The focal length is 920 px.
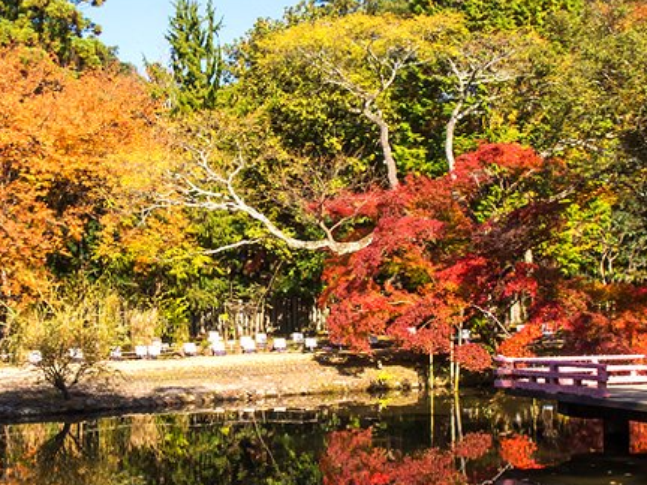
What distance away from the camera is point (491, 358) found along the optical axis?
21225 mm

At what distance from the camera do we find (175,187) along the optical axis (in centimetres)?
2398

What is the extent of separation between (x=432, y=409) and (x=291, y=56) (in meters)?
11.8

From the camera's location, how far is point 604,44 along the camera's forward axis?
894 inches

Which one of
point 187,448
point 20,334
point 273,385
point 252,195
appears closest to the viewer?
point 187,448

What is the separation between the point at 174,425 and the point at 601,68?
12918mm

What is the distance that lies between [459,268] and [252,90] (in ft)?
37.5

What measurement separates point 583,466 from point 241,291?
1754 centimetres

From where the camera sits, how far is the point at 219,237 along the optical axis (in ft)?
92.6

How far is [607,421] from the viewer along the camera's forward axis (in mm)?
14813

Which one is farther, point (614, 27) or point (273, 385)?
point (614, 27)

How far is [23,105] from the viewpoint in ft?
82.8

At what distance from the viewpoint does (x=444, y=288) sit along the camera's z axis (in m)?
21.1

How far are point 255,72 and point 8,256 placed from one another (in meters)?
10.3

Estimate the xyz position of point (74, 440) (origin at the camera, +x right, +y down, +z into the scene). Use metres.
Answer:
(-4.38, 3.49, 15.89)

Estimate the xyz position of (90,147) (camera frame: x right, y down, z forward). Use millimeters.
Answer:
(-6723, -2746, 26501)

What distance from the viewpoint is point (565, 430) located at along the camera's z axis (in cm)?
1716

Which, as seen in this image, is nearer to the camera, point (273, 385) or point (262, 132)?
point (273, 385)

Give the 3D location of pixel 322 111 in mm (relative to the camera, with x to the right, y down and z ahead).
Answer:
(-35, -3845, 27454)

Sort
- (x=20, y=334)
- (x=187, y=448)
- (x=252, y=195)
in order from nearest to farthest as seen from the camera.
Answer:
(x=187, y=448) → (x=20, y=334) → (x=252, y=195)

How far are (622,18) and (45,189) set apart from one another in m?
18.0

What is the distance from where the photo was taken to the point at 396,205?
22740 millimetres

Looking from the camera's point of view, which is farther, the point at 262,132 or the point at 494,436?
the point at 262,132
